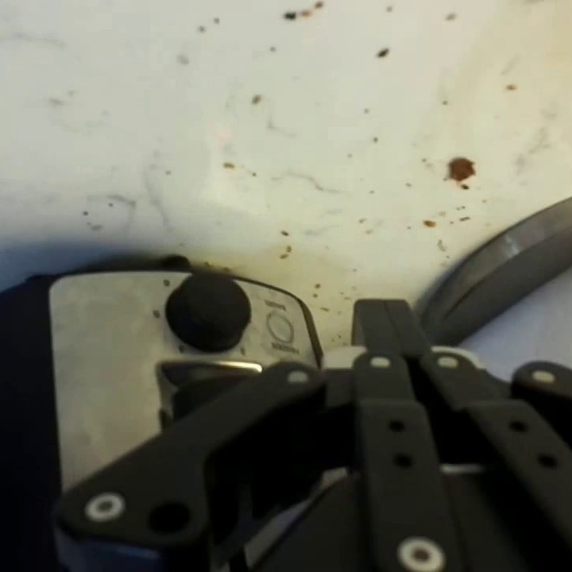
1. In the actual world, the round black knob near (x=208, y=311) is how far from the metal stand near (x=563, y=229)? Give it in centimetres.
17
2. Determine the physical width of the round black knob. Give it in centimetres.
3
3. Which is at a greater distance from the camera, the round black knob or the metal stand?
metal stand
